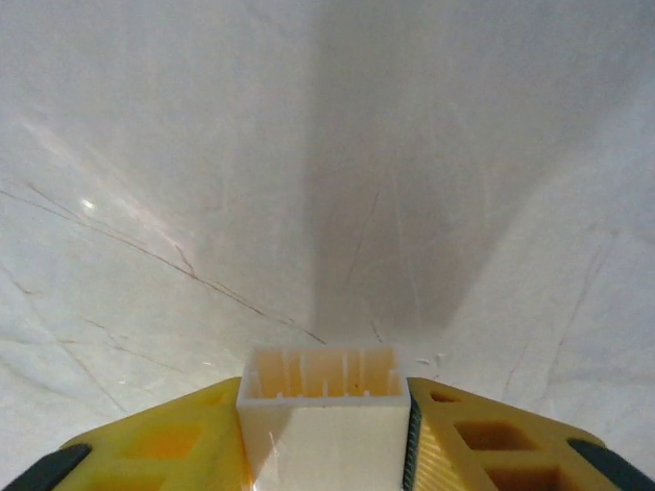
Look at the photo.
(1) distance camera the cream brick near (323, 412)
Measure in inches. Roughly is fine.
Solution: 3 in.
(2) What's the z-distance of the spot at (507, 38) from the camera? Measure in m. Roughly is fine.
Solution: 0.07 m.
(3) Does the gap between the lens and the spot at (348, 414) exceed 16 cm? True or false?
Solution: False.
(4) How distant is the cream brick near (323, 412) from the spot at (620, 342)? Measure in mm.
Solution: 77 mm.
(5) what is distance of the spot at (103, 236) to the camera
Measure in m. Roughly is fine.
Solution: 0.09 m.
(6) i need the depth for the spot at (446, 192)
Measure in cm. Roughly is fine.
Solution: 8 cm.
